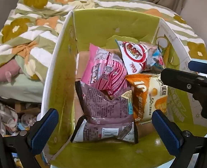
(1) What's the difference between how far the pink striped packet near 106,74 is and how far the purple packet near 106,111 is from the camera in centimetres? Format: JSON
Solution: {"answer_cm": 5.1}
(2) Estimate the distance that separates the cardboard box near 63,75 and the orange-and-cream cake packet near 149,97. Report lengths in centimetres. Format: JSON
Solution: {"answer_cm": 15.8}
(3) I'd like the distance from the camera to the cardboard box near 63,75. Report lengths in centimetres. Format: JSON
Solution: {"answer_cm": 18.1}
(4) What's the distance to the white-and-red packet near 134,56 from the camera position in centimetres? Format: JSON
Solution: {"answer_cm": 23.7}
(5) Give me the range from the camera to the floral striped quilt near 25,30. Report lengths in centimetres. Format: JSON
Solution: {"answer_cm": 54.4}
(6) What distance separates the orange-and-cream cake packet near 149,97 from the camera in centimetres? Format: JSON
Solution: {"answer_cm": 19.1}
